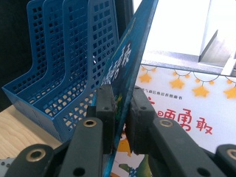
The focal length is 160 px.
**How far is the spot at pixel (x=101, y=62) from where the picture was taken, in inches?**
Around 15 inches.

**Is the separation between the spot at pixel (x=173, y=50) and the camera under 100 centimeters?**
No.

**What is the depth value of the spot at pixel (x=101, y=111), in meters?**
Around 0.08 meters.

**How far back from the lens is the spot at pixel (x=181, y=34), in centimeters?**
Around 178 centimeters.

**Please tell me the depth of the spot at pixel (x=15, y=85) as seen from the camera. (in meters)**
Around 0.46 meters.

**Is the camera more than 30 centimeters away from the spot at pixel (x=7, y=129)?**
Yes.

